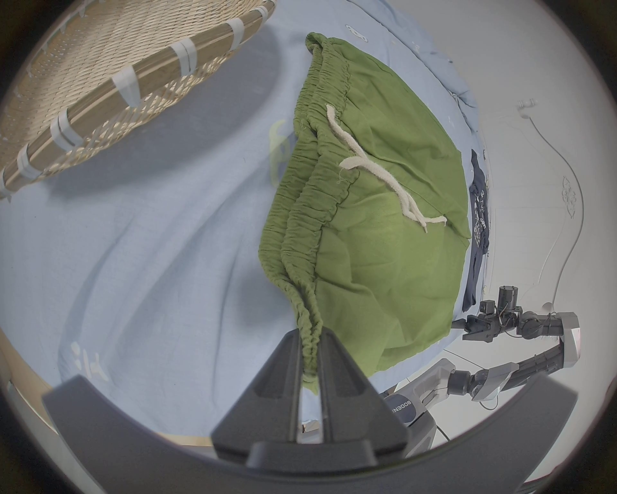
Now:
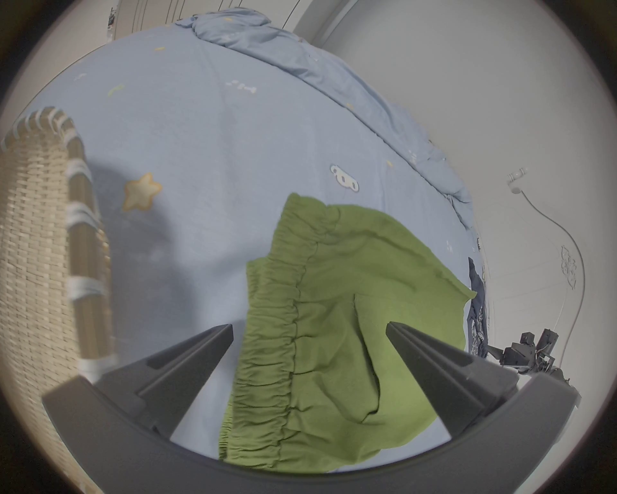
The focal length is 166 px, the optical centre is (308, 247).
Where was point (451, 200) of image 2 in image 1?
[457, 99]
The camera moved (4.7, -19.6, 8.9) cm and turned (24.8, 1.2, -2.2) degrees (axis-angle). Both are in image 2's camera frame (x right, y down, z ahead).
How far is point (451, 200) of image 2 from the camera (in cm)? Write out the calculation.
In image 1: (457, 99)
Lens distortion: too large to triangulate
Depth ≈ 59.8 cm
